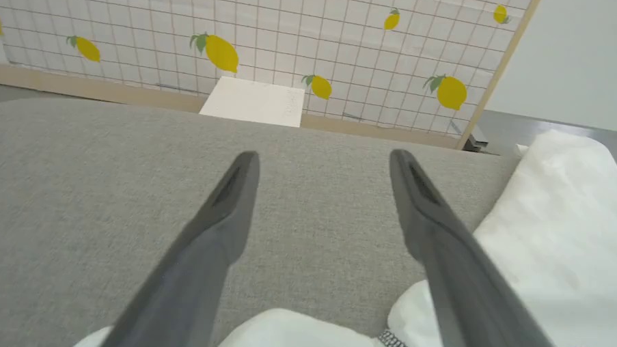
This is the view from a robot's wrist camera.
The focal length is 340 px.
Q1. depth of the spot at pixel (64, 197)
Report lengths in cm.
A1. 26.1 centimetres.

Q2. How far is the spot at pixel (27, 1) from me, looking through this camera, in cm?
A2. 73.1 centimetres.

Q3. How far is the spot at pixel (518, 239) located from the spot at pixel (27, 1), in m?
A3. 1.053 metres.

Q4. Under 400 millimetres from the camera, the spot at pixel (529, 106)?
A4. No.

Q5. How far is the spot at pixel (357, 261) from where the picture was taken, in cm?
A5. 24.8 centimetres.

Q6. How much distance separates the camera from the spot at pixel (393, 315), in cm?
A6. 20.9 centimetres.

